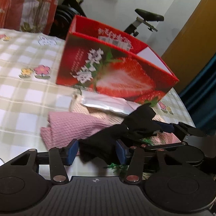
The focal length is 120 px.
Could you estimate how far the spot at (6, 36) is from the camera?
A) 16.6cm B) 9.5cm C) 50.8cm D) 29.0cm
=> D)
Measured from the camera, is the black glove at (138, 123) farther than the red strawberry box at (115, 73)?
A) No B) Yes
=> A)
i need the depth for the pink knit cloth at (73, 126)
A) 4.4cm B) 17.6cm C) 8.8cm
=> B)
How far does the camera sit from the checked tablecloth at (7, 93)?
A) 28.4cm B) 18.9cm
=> B)
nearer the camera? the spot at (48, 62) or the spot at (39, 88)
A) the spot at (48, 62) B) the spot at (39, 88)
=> B)
